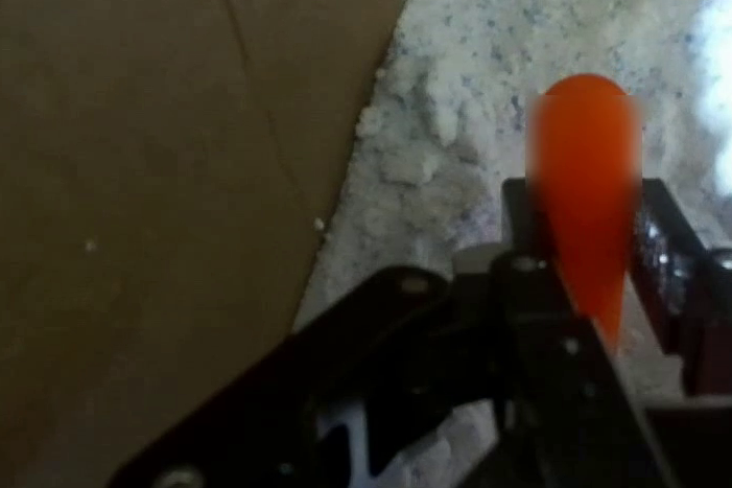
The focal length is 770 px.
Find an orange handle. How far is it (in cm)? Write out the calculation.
Location: (586, 122)
Opposite edges: (543, 211), (635, 211)
Size in pixels = 635 − 543 = 92 px
Actual size ≈ 1.9 cm
Distance = focal length × actual size ÷ size in pixels = 770 × 1.9 ÷ 92 = 15.9 cm
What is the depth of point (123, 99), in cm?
9.1
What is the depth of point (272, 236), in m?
0.149
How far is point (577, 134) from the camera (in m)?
0.153
